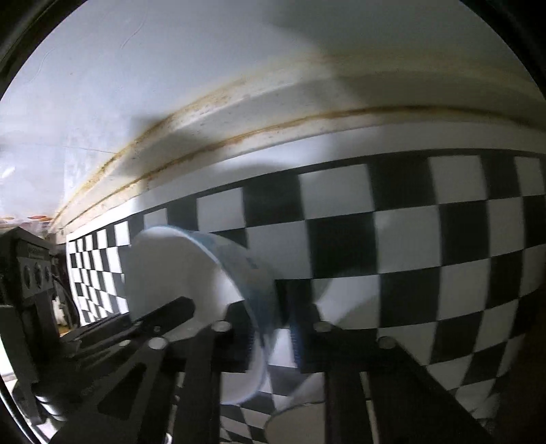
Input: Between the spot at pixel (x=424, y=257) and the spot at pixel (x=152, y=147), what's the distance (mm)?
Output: Around 195 mm.
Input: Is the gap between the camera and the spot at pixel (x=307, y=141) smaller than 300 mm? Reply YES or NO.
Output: YES.
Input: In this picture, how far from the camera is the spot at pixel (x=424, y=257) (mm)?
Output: Approximately 97 mm.
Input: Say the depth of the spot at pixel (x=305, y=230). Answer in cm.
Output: Its depth is about 13 cm.
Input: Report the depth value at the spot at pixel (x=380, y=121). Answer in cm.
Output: It's 10 cm away.
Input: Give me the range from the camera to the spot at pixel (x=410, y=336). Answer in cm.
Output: The spot at pixel (x=410, y=336) sits about 10 cm away.
